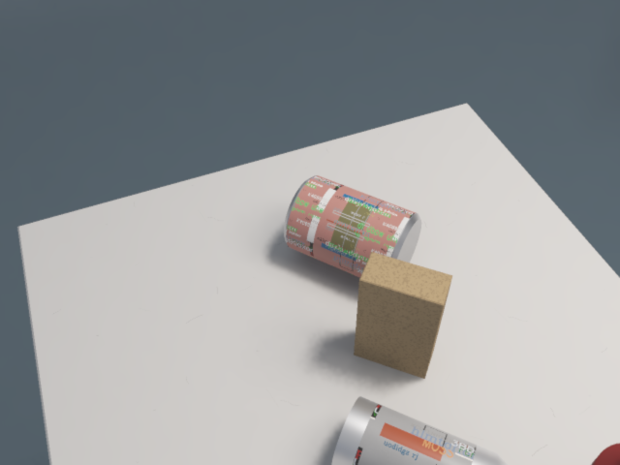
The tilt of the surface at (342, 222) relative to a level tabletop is 32°.
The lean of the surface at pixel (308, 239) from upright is 14°.
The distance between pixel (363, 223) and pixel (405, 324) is 107 millimeters.
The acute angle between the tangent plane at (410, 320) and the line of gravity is 0°.
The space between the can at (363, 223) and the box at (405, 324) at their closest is 31 millimeters.
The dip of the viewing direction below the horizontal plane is 50°.
